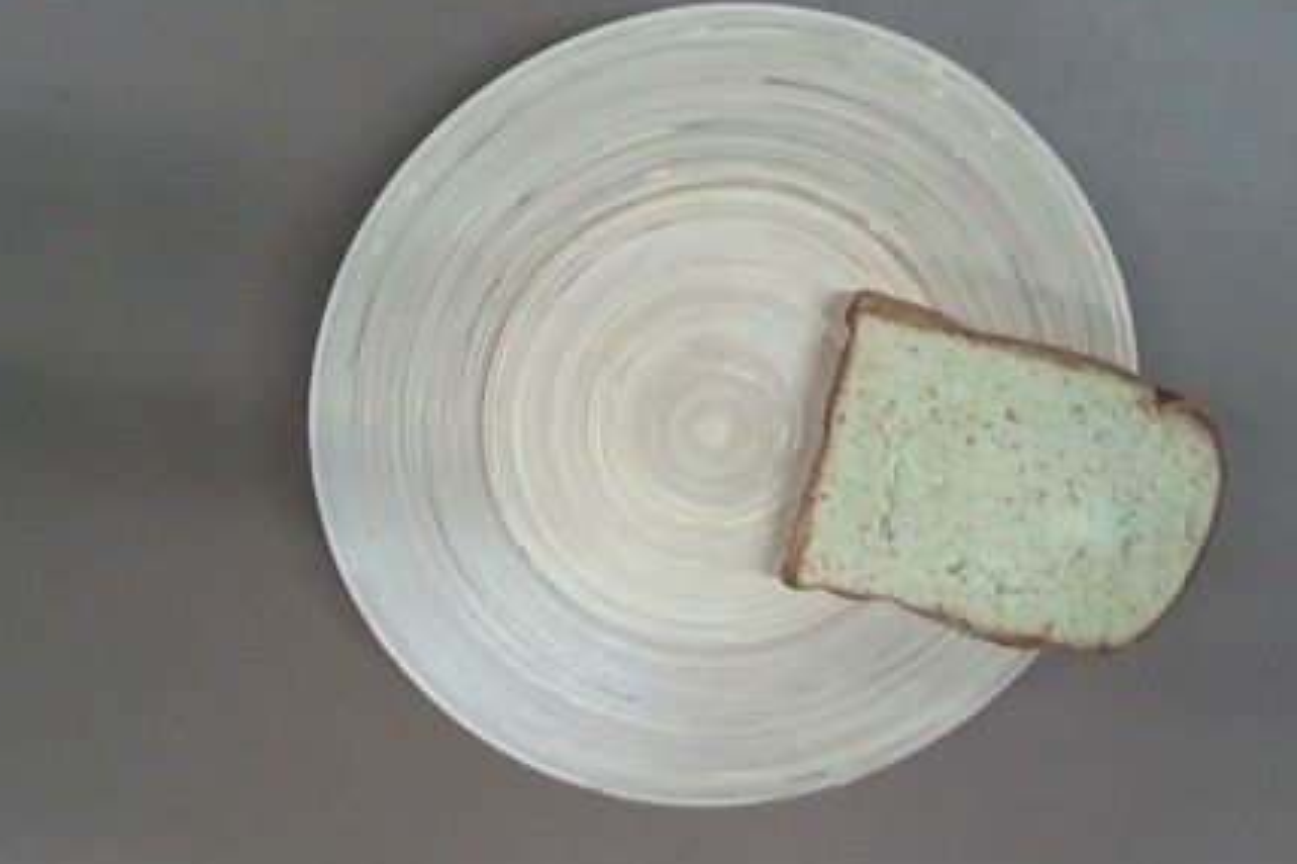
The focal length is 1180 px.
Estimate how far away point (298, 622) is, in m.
0.486
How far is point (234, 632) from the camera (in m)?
0.485
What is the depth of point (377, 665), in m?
0.495
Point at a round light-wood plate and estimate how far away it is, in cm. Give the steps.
Pixel: (568, 441)
Opposite edges: (571, 783), (842, 17)
Span in pixels = sqrt((842 - 571)^2 + (783 - 17)^2) = 813 px
Real span ≈ 30.2 cm
Distance from the camera = focal length * real span / span in pixels = 1180 * 30.2 / 813 = 43.8 cm
